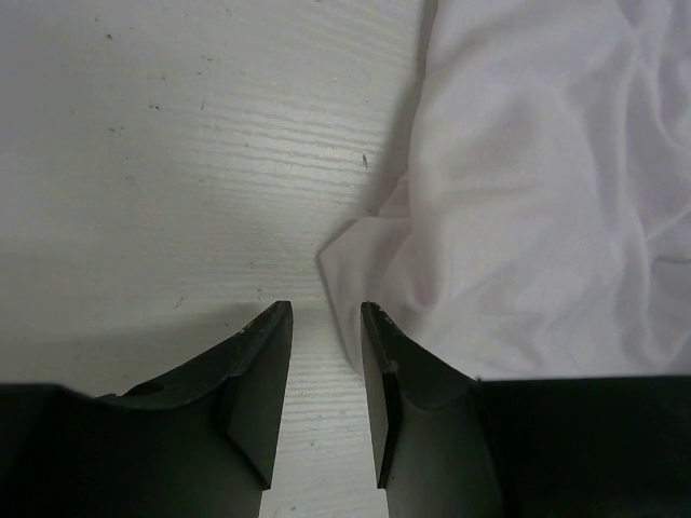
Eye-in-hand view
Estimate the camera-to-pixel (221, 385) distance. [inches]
3.0 in
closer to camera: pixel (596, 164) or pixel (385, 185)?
Pixel (385, 185)
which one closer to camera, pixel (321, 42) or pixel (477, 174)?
Pixel (321, 42)
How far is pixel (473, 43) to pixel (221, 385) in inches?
7.2 in
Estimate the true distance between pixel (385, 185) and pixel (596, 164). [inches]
5.2 in
